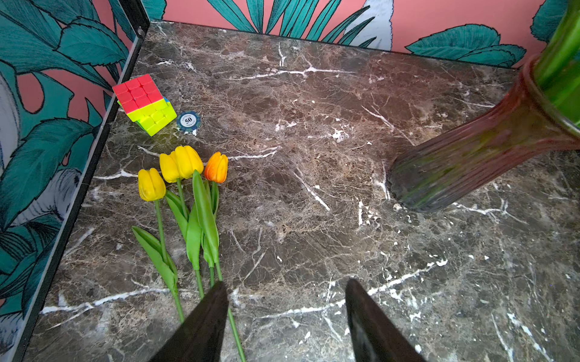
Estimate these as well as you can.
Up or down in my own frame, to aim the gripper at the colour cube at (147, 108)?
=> Up
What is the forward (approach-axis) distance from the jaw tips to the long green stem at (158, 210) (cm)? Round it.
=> About 18 cm
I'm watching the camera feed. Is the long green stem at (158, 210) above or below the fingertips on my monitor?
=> Above
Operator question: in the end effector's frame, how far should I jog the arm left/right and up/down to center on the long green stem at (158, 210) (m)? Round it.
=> Left: 0.18 m, down: 0.09 m
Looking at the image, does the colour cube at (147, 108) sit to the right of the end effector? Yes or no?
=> No
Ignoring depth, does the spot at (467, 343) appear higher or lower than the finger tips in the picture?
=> Lower
